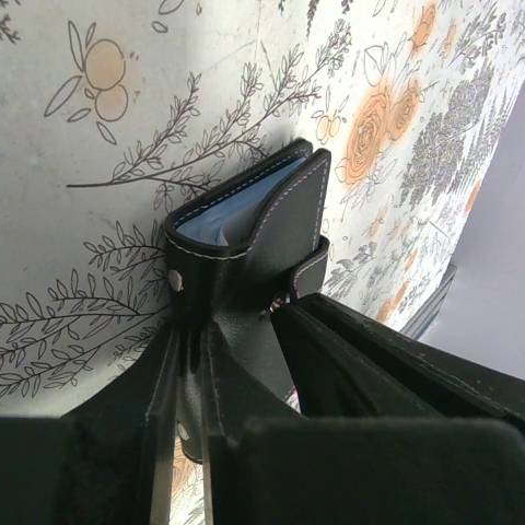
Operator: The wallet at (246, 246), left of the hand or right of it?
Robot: right
